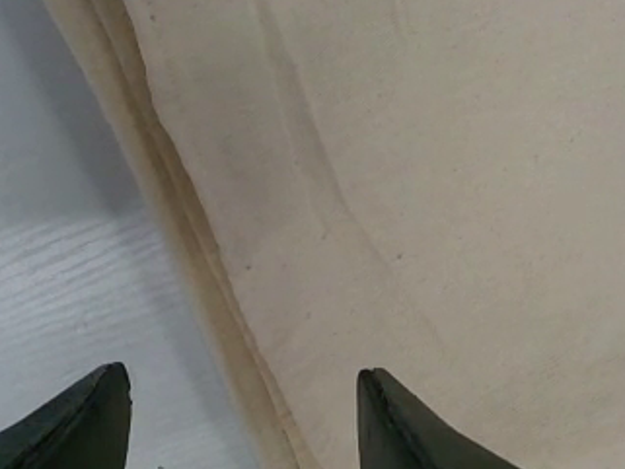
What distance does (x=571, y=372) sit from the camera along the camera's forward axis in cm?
23.8

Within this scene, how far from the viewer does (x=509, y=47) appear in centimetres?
18.9

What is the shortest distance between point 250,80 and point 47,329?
8.0 cm

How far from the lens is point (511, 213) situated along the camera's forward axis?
20.8cm

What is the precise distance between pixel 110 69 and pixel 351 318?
0.090m

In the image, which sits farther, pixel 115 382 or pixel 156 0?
pixel 156 0

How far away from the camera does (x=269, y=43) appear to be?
173mm

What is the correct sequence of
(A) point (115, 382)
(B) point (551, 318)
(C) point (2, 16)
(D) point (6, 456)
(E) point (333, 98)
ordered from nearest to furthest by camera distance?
(D) point (6, 456)
(A) point (115, 382)
(C) point (2, 16)
(E) point (333, 98)
(B) point (551, 318)

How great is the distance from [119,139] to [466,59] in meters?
0.083

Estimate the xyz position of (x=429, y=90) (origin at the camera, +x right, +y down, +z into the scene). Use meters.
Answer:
(0.028, -0.034, 0.188)

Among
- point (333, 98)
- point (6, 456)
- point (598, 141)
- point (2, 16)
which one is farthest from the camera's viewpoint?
point (598, 141)

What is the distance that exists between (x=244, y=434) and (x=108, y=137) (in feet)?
0.314

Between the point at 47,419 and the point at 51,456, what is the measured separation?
1.4cm

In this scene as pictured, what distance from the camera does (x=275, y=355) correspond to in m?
0.207

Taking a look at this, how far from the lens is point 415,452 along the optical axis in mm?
97

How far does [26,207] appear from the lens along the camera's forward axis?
0.176 metres

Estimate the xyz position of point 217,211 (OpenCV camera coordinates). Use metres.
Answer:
(-0.023, -0.005, 0.185)

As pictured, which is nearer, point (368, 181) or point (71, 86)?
point (71, 86)

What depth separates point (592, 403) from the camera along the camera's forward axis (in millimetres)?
246

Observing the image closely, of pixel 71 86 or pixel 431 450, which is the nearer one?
pixel 431 450

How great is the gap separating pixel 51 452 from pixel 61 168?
9.3cm

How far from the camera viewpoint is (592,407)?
0.807 ft

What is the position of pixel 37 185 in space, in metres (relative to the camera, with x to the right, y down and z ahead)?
(-0.063, -0.011, 0.175)
